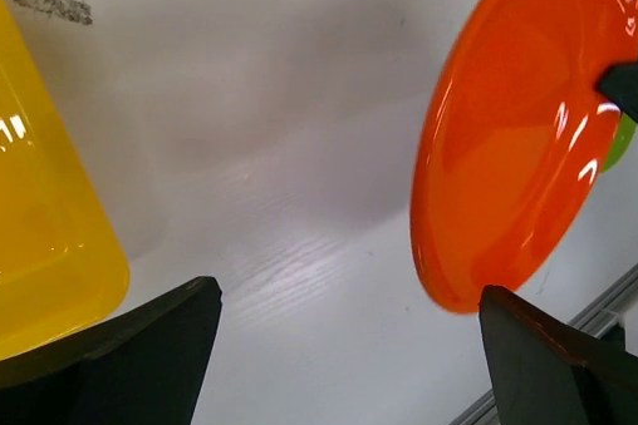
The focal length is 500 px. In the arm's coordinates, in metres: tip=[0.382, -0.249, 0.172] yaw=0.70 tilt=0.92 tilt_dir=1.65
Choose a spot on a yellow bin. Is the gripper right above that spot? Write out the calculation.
Yellow bin: pixel (47, 272)
Spot straight below the gripper: (184, 226)
Offset right in the picture ≈ -0.067 m
Offset up in the picture ≈ -0.016 m
Picture right, in the arm's axes = (cos(yaw), sin(yaw)) = (cos(0.70), sin(0.70)) = (0.765, 0.644)
Picture up, in the arm's axes = (-sin(yaw), cos(yaw)) = (-0.644, 0.765)
Move = offset right · picture right + offset up · picture up = -0.067 · (0.765, 0.644) + (-0.016) · (-0.644, 0.765) = (-0.041, -0.055) m
Goal = tip + move = (0.382, -0.249) + (-0.041, -0.055) = (0.341, -0.304) m
Distance to move = √((-0.041)² + (-0.055)²) = 0.069 m
Lined up (within 0.02 m)? 0.069 ≥ 0.02, so no
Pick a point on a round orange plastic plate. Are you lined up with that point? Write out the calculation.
Round orange plastic plate: pixel (519, 132)
Spot straight below the gripper: (184, 226)
Offset right in the picture ≈ 0.099 m
Offset up in the picture ≈ 0.050 m
Picture right, in the arm's axes = (cos(yaw), sin(yaw)) = (cos(0.70), sin(0.70)) = (0.765, 0.644)
Picture up, in the arm's axes = (-sin(yaw), cos(yaw)) = (-0.644, 0.765)
Move = offset right · picture right + offset up · picture up = 0.099 · (0.765, 0.644) + 0.050 · (-0.644, 0.765) = (0.044, 0.102) m
Goal = tip + move = (0.382, -0.249) + (0.044, 0.102) = (0.426, -0.147) m
Distance to move = √(0.044² + 0.102²) = 0.111 m
Lined up (within 0.02 m)? 0.111 ≥ 0.02, so no
